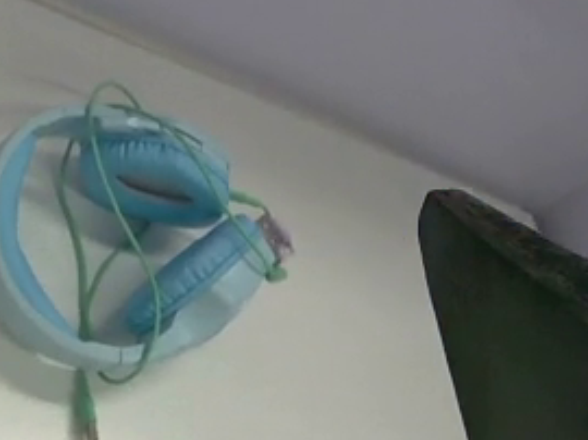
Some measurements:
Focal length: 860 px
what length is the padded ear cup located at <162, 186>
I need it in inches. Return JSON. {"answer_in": 4.2}
